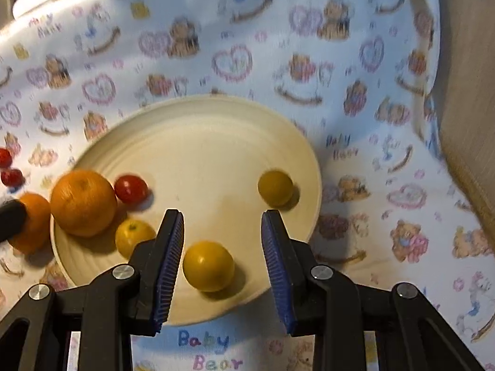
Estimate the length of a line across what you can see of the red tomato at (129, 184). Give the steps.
Actual size ≈ 2.3 cm
Opposite edges: (125, 175), (137, 203)
Size in the image = √((137 − 125)² + (203 − 175)²) = 30 px
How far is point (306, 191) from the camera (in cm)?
18.2
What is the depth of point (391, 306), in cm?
6.0
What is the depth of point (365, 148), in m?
0.256
